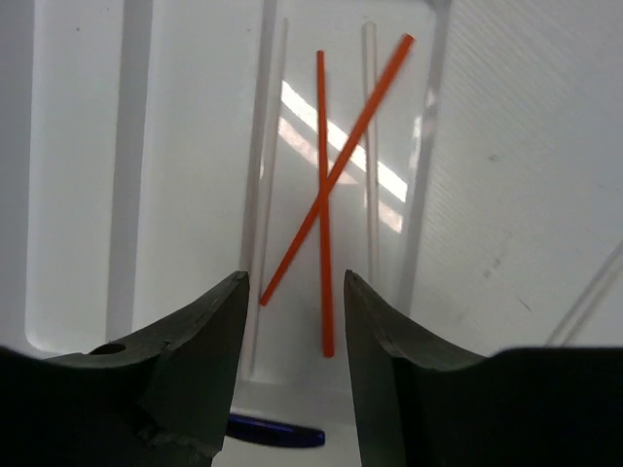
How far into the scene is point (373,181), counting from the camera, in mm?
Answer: About 240 mm
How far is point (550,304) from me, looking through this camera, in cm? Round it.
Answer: About 24 cm
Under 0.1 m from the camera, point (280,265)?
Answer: No
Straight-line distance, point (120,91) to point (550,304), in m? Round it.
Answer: About 0.31 m
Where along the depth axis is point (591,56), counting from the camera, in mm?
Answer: About 228 mm
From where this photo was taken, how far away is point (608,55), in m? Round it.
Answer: About 0.23 m
